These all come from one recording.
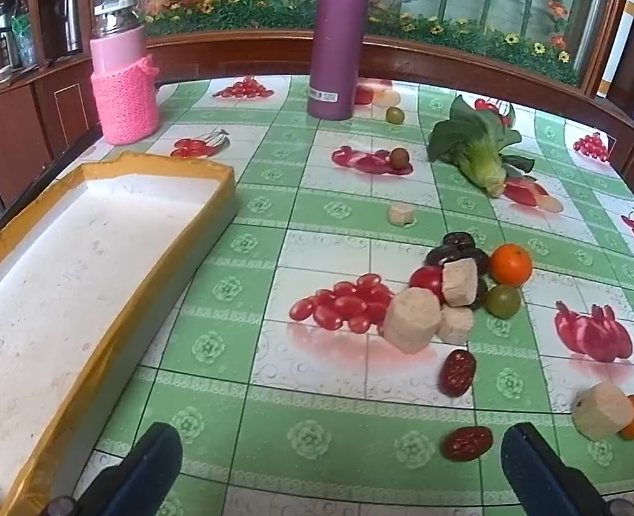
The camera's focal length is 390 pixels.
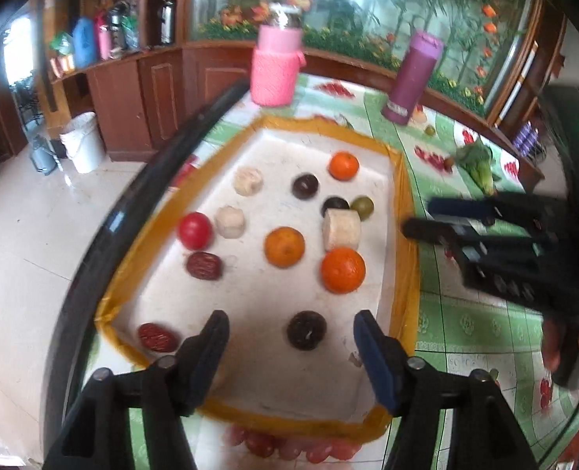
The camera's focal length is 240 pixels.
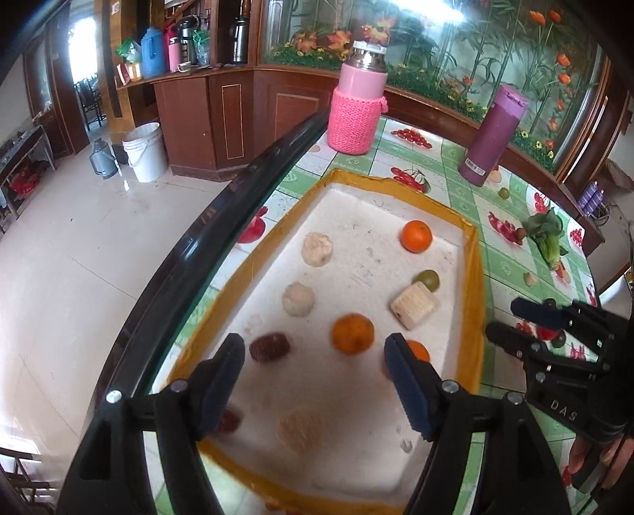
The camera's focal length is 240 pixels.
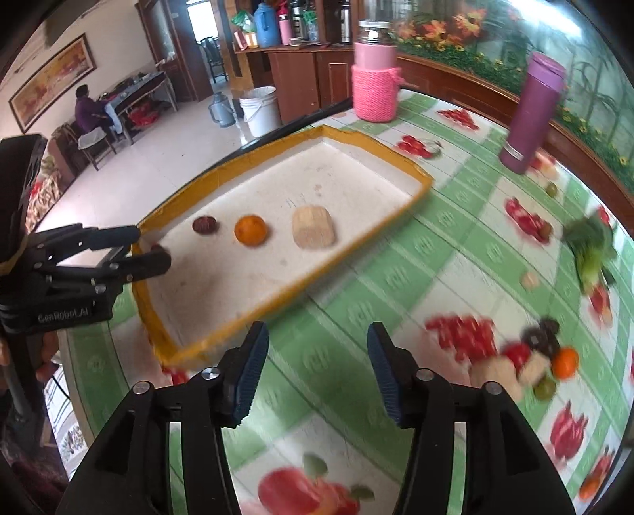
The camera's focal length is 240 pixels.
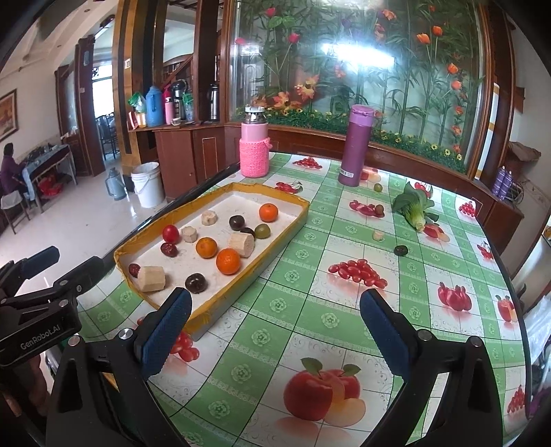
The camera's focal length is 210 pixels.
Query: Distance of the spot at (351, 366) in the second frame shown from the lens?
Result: Approximately 15.0 centimeters
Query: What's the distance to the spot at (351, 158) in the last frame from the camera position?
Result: Approximately 50.4 centimeters
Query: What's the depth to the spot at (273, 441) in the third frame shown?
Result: Approximately 13.9 centimeters
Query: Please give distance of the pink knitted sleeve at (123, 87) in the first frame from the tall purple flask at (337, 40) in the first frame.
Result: Approximately 25.5 centimeters
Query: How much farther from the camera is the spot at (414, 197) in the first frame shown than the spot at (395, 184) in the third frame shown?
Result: 11.1 centimeters
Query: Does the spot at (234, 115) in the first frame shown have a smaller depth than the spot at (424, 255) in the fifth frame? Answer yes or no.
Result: No
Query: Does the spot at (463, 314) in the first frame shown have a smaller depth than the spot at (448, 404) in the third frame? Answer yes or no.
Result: No
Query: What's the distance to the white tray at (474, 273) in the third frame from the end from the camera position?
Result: Approximately 20.4 centimeters
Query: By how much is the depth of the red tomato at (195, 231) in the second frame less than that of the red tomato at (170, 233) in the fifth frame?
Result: 14.2 centimeters
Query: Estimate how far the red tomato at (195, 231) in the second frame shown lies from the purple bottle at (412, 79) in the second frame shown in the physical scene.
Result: Approximately 46.2 centimeters
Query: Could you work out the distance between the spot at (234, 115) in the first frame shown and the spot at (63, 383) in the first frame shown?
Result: Approximately 40.2 centimeters
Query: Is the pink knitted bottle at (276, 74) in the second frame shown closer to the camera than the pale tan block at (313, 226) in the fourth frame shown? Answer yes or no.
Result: No
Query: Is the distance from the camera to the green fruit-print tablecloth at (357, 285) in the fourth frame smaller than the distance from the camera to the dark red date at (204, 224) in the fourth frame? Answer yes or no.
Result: Yes
